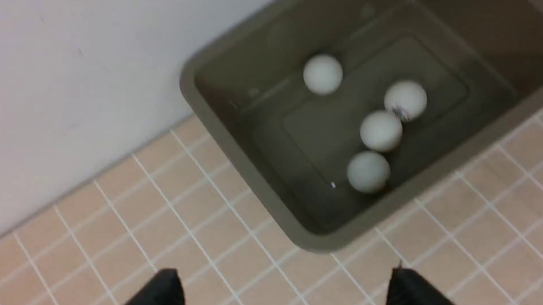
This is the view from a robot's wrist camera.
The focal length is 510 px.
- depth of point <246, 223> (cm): 50.1
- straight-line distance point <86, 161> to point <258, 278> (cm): 21.1
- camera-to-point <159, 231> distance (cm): 51.0
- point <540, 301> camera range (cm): 44.0
